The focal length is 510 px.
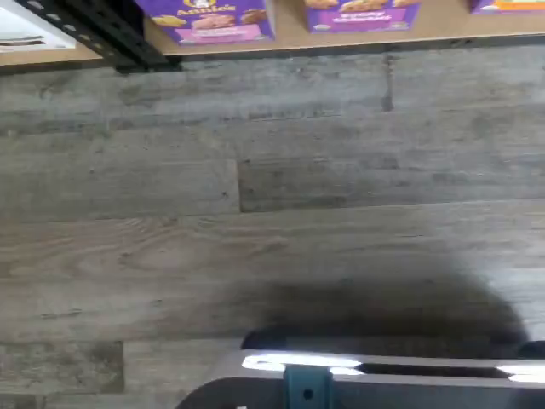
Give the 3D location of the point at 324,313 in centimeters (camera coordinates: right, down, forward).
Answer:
(6.9, 15.4, 78.7)

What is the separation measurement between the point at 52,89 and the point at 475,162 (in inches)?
26.51

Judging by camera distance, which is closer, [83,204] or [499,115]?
[499,115]

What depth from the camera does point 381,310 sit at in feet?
2.549

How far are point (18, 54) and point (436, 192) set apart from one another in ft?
2.155

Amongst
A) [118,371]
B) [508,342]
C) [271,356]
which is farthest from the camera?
[118,371]

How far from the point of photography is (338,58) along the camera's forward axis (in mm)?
786

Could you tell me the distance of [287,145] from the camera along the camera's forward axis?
0.793 meters

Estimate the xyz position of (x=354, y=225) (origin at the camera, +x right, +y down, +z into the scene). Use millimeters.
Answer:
(114, 18, 781)

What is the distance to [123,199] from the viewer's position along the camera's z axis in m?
0.823

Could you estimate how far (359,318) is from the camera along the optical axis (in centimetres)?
78.1

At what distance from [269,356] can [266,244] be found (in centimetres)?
27.7

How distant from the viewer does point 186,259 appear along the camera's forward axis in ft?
2.667

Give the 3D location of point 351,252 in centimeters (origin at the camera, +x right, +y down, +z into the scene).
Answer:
(10.9, 5.9, 78.2)

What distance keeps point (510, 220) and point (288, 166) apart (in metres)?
0.337

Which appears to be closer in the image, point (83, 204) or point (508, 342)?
point (508, 342)

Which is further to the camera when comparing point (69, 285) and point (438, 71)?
point (69, 285)

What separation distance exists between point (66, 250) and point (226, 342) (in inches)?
11.74

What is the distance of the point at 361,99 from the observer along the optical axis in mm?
781

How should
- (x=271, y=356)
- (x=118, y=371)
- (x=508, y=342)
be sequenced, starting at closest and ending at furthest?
(x=271, y=356) < (x=508, y=342) < (x=118, y=371)

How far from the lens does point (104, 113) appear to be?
2.711 ft

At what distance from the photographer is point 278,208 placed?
79.5 cm

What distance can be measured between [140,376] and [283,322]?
0.247 metres
